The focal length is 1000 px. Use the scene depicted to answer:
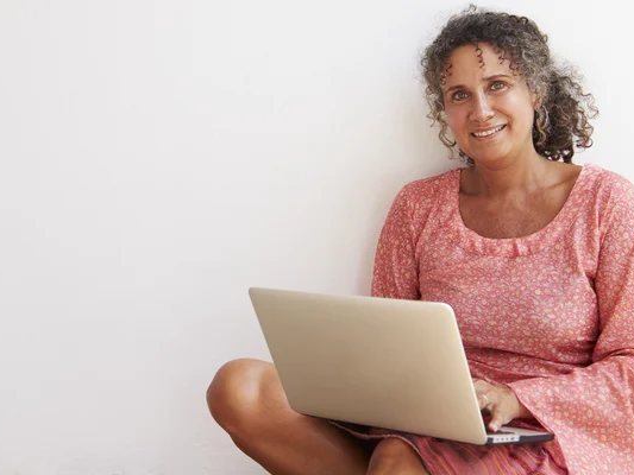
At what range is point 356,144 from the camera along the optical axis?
2.07 m

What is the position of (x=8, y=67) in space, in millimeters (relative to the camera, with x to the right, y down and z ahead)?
(-643, -356, 2093)

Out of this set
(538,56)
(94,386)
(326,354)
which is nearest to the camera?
(326,354)

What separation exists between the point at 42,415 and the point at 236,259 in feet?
1.83

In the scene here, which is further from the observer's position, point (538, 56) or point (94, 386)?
point (94, 386)

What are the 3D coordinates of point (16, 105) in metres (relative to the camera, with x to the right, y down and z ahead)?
(-0.63, -0.28, 2.10)

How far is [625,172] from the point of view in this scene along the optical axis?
2.00m

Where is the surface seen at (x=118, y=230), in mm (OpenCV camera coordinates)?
(-421, -14, 2125)

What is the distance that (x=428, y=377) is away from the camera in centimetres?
146

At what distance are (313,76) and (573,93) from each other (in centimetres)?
52

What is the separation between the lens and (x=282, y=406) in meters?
1.76

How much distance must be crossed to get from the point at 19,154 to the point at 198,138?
38cm

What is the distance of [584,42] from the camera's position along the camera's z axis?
1.97 m

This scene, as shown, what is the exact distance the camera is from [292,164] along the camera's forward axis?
2.08 meters

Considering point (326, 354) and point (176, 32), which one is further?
point (176, 32)

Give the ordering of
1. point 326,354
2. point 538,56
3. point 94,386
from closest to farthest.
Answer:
point 326,354, point 538,56, point 94,386

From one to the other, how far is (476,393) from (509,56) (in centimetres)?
63

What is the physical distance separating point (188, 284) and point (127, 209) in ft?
0.67

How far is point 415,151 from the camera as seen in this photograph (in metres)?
2.08

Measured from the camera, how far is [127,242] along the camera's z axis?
2.13 m

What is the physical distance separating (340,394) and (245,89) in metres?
0.74

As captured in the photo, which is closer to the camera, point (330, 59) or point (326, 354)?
point (326, 354)

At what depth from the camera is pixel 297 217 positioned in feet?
6.88
